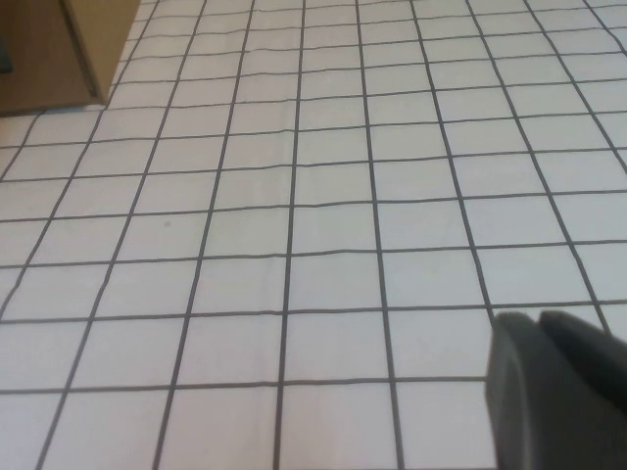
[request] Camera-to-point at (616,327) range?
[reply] It's about 264 millimetres away.
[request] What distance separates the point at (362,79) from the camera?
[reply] The depth is 441 millimetres.
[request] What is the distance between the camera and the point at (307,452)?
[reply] About 234 millimetres.
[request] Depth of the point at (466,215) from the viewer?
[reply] 324 millimetres.
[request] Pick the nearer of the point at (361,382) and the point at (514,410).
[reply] The point at (514,410) sits closer.
